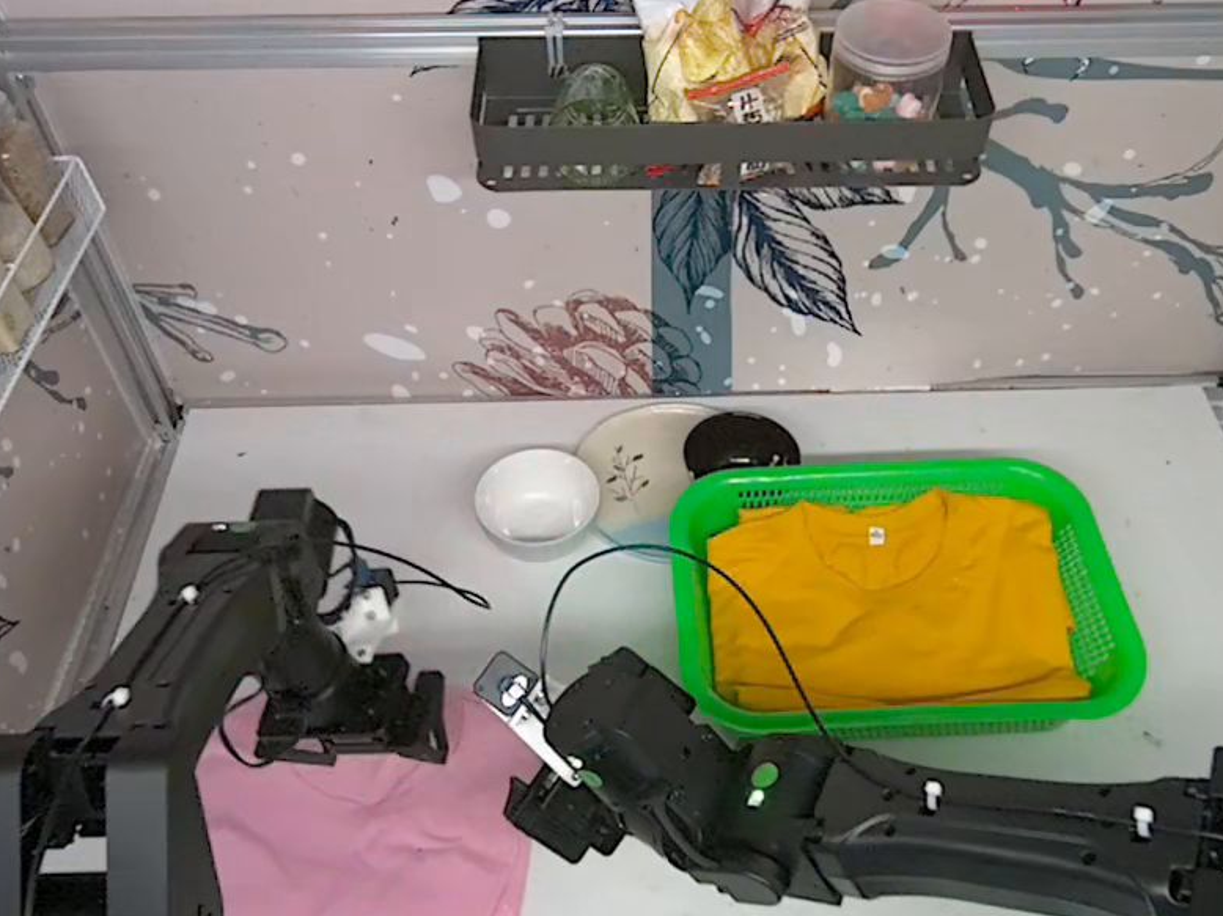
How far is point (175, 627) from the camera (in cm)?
57.9
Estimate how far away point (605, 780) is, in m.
0.620
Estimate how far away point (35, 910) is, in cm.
45.4
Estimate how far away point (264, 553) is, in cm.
66.2
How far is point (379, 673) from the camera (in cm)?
81.9
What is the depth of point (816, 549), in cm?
103.2
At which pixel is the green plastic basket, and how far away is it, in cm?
(1109, 651), 94.7 cm
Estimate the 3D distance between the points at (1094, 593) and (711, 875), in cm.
52.2
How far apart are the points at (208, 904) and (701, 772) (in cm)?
25.5
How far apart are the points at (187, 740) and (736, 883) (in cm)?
28.7
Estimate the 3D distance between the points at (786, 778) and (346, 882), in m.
0.454
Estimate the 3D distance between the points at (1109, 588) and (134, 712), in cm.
77.2
